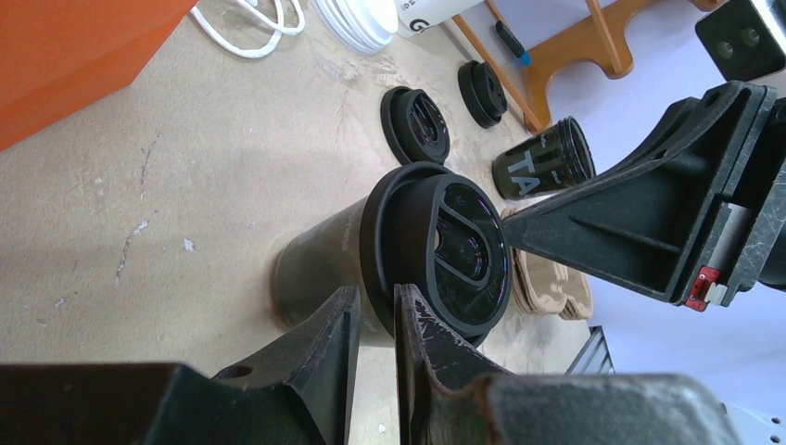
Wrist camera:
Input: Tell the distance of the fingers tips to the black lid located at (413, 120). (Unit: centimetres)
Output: 23.6 centimetres
